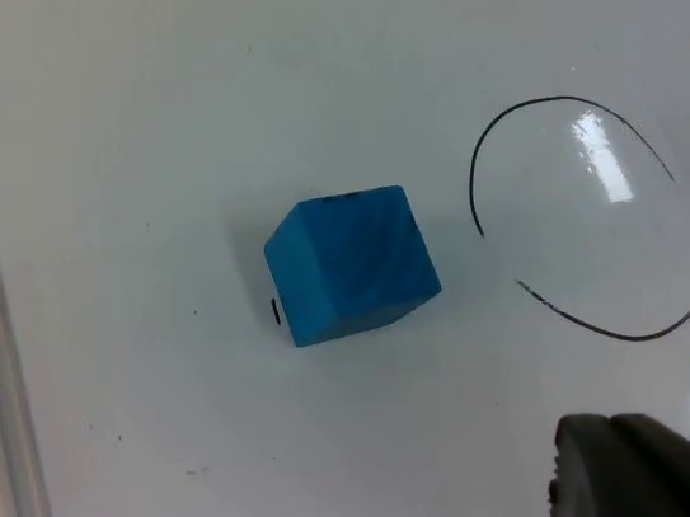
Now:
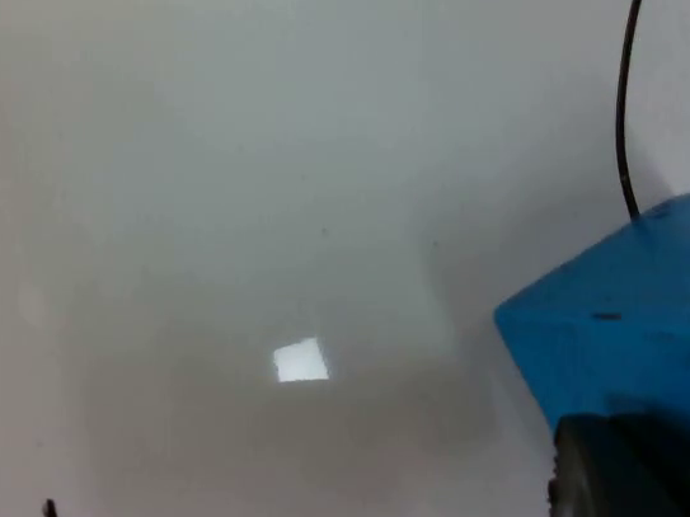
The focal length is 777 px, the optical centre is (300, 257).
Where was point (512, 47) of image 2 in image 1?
[427, 172]
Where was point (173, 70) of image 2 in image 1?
[307, 171]
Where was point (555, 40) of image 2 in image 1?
[444, 171]
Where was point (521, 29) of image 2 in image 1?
[430, 166]
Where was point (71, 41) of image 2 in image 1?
[274, 160]
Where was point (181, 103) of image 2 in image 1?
[310, 182]
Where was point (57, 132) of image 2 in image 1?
[270, 188]
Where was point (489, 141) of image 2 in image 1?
[421, 203]
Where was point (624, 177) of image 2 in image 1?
[476, 220]
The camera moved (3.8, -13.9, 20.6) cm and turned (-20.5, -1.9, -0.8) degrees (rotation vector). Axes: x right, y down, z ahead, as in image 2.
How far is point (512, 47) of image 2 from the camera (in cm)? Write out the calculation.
In image 1: (427, 172)
Lens distortion: small
With the camera's turn undone = (427, 172) rotated by (20.5, 1.9, 0.8) degrees = (473, -134)
Parallax in y = -134 - 47 = -181 px
Pixels from centre = -134 - 257 = -391 px
Depth = (focal length * move down - pixels from centre * move ahead) / parallax = (777 * (-13.9) - (-391) * 20.6) / (-181) = (-10800.3 - (-8054.6)) / (-181) = -2745.7 / (-181) = 15.2 cm
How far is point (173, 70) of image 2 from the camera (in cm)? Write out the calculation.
In image 1: (307, 171)
Lens distortion: small
With the camera's turn undone = (307, 171) rotated by (20.5, 1.9, 0.8) degrees = (339, -136)
Parallax in y = -136 - 70 = -206 px
Pixels from centre = -136 - 257 = -393 px
Depth = (focal length * move down - pixels from centre * move ahead) / parallax = (777 * (-13.9) - (-393) * 20.6) / (-206) = (-10800.3 - (-8095.8)) / (-206) = -2704.5 / (-206) = 13.1 cm
